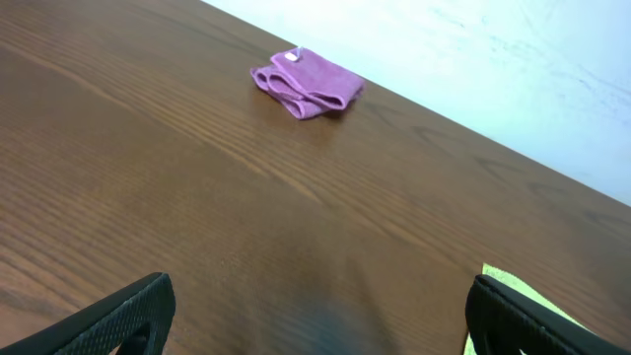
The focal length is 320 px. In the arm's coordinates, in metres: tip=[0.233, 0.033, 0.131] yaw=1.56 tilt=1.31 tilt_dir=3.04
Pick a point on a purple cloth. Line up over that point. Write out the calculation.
Purple cloth: pixel (314, 87)
Spot straight below the gripper: below the picture
Gap right in the picture ≈ 0.029 m
Gap up in the picture ≈ 0.350 m
Picture right, in the arm's axes = (cos(yaw), sin(yaw)) = (cos(1.56), sin(1.56)) = (0.011, 1.000)
Picture up, in the arm's axes = (-sin(yaw), cos(yaw)) = (-1.000, 0.011)
Move = gap right × picture right + gap up × picture up = 0.029 × (0.011, 1.000) + 0.350 × (-1.000, 0.011) = (-0.350, 0.033) m
Target = tip + move = (0.233, 0.033) + (-0.350, 0.033) = (-0.117, 0.066) m
Length of the move = √((-0.350)² + 0.033²) = 0.352 m
Lined up before the move (within 0.02 m)? 0.352 ≥ 0.02, so no
